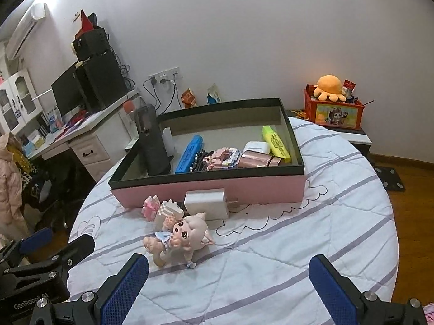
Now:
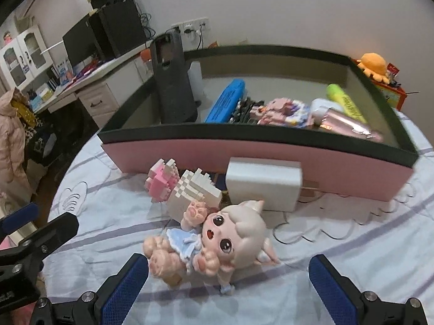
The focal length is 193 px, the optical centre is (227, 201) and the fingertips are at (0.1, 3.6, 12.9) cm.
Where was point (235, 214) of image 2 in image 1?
[188, 219]
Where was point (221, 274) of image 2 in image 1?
[186, 254]
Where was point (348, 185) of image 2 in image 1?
[261, 196]
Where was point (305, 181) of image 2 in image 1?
[229, 198]
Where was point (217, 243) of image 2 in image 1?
[180, 234]
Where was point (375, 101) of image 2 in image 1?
[289, 133]
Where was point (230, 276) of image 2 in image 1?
[192, 256]
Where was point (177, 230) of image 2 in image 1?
[160, 232]
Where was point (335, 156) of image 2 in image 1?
[247, 180]
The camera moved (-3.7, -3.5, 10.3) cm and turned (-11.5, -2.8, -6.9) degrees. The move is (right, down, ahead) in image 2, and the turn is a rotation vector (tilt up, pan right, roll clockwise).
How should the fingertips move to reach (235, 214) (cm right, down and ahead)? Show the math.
Same point in image 1: (188, 219)
Lens distortion: small
With the camera's turn undone = (188, 219) rotated by (11.5, 2.8, 6.9) degrees = (198, 176)
Shift in y = 176 − 214 = -38 px
Pixels from centre = 176 − 201 = -25 px
Depth = (focal length × move down − pixels from centre × move ahead) ÷ shift = (193 × (-3.5) − (-25) × 10.3) ÷ (-38) = (-675.5 − (-257.5)) ÷ (-38) = -418 ÷ (-38) = 11.0 cm
Right of the camera = (x − centre x) × depth ÷ focal length = (235 − 227) × 11.0 ÷ 193 = 0.5 cm
Down from the camera = (y − centre y) × depth ÷ focal length = (214 − 201) × 11.0 ÷ 193 = 0.7 cm
From the fingertips = (right, down, depth) − fingertips = (0.5, 0.7, 11.0) − (0.1, 3.6, 12.9) = (0.4, -2.9, -1.9) cm
Would closing now pinch that exact spot? no
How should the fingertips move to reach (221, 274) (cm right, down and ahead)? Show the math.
Same point in image 1: (186, 254)
Lens distortion: small
With the camera's turn undone = (186, 254) rotated by (11.5, 2.8, 6.9) degrees = (193, 209)
Shift in y = 209 − 274 = -65 px
Pixels from centre = 209 − 201 = 8 px
Depth = (focal length × move down − pixels from centre × move ahead) ÷ shift = (193 × (-3.5) − 8 × 10.3) ÷ (-65) = (-675.5 − 82.4) ÷ (-65) = -757.9 ÷ (-65) = 11.7 cm
Right of the camera ≈ -0.3 cm
Down from the camera ≈ 4.6 cm
From the fingertips = (right, down, depth) − fingertips = (-0.3, 4.6, 11.7) − (0.1, 3.6, 12.9) = (-0.4, 1.0, -1.2) cm
Would closing now pinch that exact spot? yes
